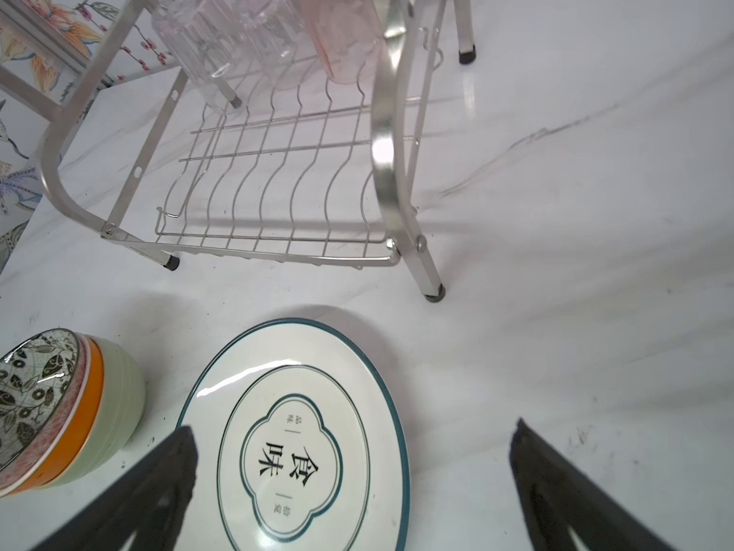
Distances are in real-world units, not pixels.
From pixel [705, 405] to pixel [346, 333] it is 8.5 inches.
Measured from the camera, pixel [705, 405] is 7.3 inches away.
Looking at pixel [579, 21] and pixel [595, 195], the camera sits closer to pixel [595, 195].
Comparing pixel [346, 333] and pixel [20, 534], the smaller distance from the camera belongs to pixel [346, 333].
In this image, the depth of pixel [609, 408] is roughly 7.8 inches.
